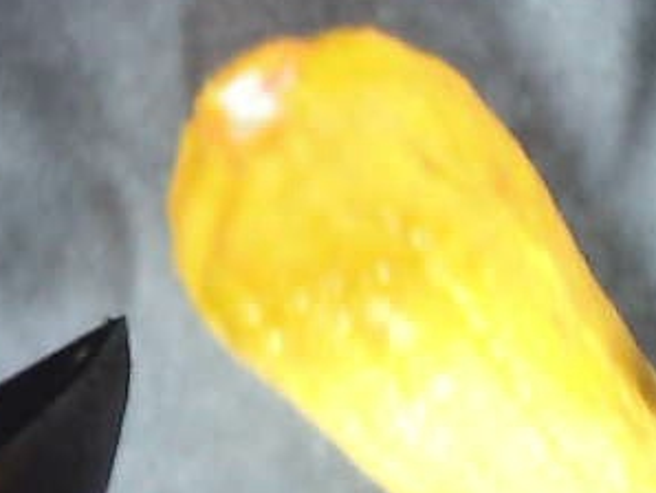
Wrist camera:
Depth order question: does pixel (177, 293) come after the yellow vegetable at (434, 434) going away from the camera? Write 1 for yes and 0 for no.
1
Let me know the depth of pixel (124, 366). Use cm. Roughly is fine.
13 cm
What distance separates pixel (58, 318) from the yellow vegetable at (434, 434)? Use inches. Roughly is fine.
2 in
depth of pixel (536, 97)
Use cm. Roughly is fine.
15 cm
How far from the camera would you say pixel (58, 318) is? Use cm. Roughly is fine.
15 cm
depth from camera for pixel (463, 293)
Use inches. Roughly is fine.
4 in
